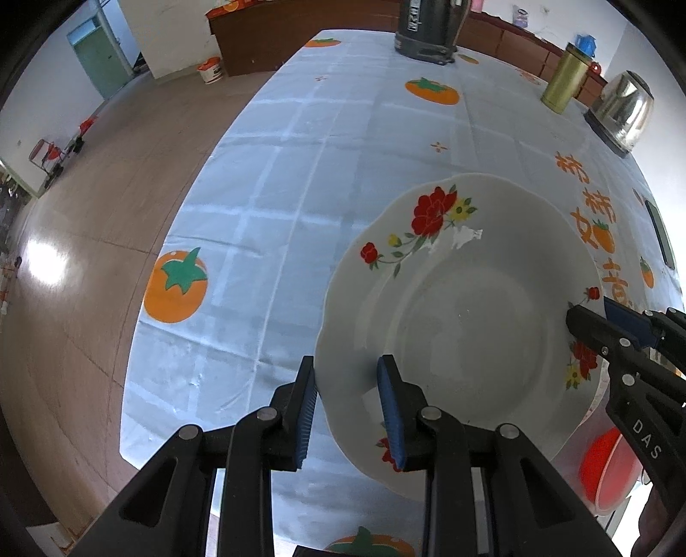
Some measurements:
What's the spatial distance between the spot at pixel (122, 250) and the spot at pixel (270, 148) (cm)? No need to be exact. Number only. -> 165
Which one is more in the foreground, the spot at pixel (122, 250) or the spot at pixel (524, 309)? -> spot at pixel (524, 309)
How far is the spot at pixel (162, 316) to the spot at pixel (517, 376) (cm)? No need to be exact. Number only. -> 30
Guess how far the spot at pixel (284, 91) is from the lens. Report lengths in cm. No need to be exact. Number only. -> 32
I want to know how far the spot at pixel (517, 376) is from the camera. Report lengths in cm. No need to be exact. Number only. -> 13
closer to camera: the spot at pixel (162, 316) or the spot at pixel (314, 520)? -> spot at pixel (314, 520)
